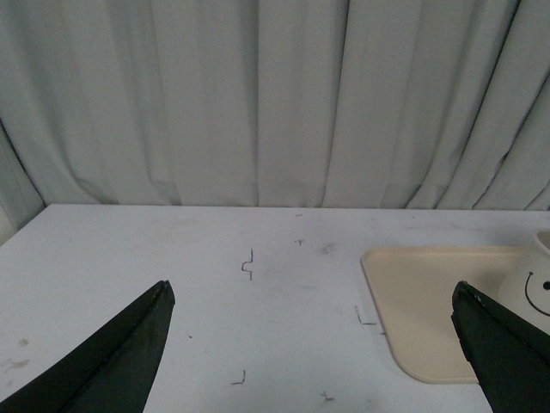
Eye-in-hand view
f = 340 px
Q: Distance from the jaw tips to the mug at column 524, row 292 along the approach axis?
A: 7.7 in
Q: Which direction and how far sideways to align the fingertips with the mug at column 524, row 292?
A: 10.2 in to the right
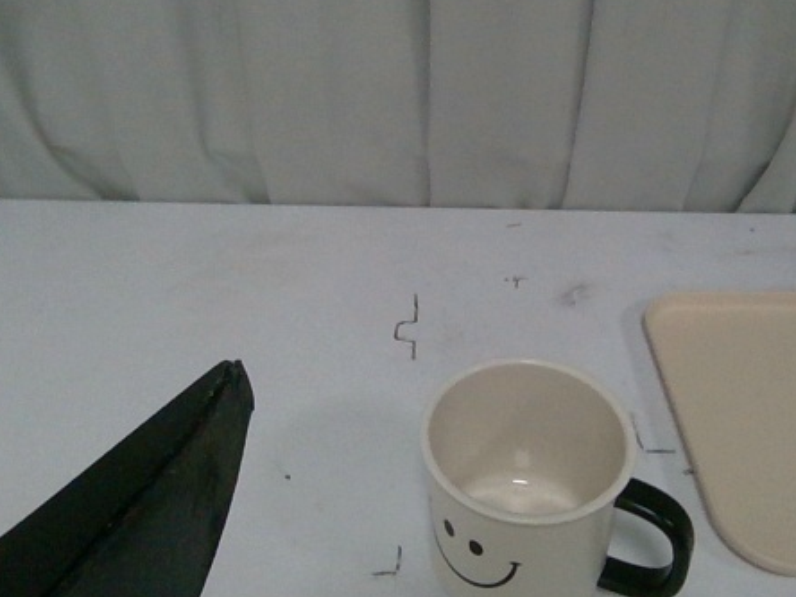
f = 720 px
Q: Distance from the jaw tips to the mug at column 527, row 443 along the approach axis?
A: 7.5 in
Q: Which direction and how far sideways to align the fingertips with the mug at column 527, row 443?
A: 1.0 in to the right
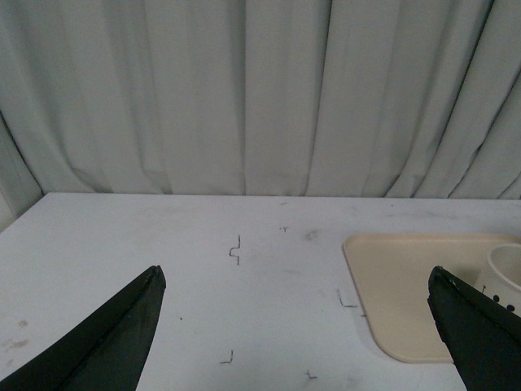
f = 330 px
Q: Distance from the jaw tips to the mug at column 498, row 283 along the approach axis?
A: 7.1 in
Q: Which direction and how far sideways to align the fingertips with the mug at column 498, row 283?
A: 9.9 in to the right
